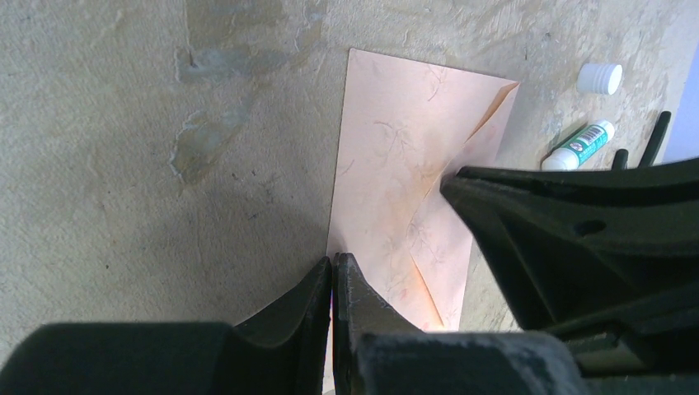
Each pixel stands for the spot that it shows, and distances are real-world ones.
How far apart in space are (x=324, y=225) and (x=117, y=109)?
8.0 centimetres

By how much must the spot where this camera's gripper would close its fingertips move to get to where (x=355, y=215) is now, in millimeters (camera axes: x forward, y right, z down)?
(4, 8, -18)

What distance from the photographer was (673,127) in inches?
19.65

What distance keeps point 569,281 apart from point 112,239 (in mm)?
153

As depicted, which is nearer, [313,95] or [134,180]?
[134,180]

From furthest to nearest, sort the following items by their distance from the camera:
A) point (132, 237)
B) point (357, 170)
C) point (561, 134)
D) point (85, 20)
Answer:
point (561, 134)
point (357, 170)
point (132, 237)
point (85, 20)

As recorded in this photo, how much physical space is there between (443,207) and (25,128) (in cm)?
16.7

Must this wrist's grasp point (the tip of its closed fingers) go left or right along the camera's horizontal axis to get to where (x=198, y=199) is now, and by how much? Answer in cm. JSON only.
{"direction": "left", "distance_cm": 4.0}

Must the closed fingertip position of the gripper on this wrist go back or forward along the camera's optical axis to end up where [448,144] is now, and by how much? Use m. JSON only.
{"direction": "forward", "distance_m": 0.028}

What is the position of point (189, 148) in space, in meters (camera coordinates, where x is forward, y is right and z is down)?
(0.102, -0.048, -0.015)

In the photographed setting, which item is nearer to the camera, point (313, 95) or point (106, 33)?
point (106, 33)

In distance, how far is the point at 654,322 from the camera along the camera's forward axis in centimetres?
9.7

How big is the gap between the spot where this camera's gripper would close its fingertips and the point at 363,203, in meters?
0.026

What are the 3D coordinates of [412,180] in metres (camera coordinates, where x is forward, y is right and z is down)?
(0.168, 0.027, -0.009)

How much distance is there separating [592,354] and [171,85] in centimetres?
15.4

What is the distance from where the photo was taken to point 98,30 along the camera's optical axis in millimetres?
81

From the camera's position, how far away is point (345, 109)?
13.2cm

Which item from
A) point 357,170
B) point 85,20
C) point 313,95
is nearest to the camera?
point 85,20

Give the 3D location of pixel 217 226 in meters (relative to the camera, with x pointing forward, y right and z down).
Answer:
(0.115, -0.045, 0.009)

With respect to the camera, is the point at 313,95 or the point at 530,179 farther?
the point at 530,179

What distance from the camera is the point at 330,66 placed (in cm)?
12.2

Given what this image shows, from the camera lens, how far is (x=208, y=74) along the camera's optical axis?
99mm

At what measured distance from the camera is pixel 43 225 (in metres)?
0.086

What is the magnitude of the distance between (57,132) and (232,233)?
5.4 cm

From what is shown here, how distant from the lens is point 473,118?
183 millimetres

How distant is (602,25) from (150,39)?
28.7 centimetres

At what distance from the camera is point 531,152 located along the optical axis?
238 mm
